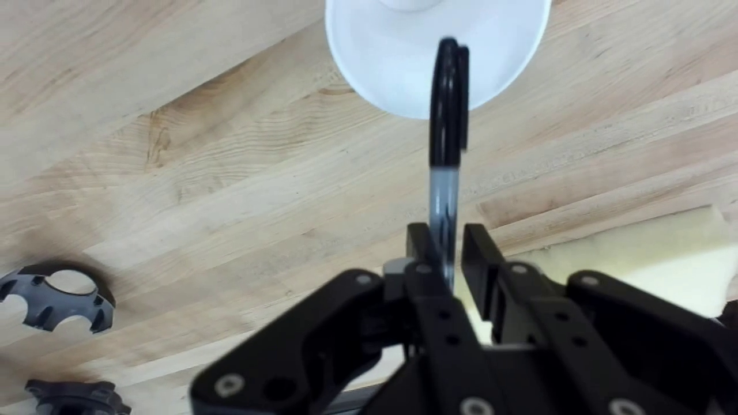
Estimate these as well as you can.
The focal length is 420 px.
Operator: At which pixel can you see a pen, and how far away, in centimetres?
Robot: [444, 116], 15 cm
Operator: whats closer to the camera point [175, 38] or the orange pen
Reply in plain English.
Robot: I don't see an orange pen.
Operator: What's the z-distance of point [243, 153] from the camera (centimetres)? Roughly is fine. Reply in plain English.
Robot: That's 35 cm.
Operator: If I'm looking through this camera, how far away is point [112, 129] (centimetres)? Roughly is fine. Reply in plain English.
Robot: 32 cm from the camera.
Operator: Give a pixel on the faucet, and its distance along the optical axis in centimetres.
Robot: I don't see the faucet anywhere in the frame.
